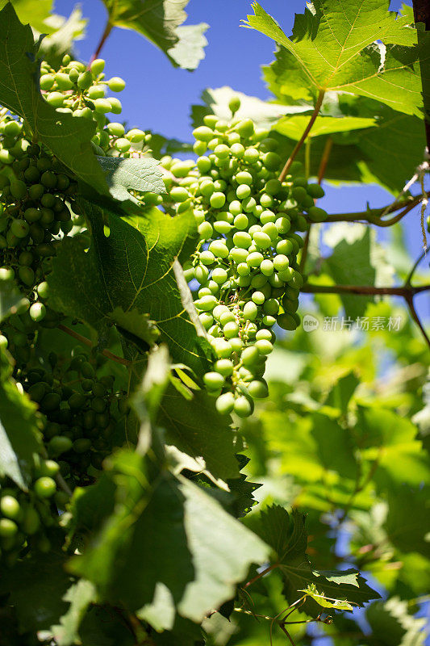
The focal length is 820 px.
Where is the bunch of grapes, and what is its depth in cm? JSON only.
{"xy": [242, 249], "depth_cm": 45.8}
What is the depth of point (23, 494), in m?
0.378
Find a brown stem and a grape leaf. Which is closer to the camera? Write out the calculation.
Brown stem: pixel (377, 213), depth ≈ 59.2 cm
Grape leaf: pixel (167, 543), depth ≈ 36.7 cm
Comparison: 36.7 < 59.2
Closer: grape leaf
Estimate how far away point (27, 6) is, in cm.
61.5
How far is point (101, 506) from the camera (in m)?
0.382
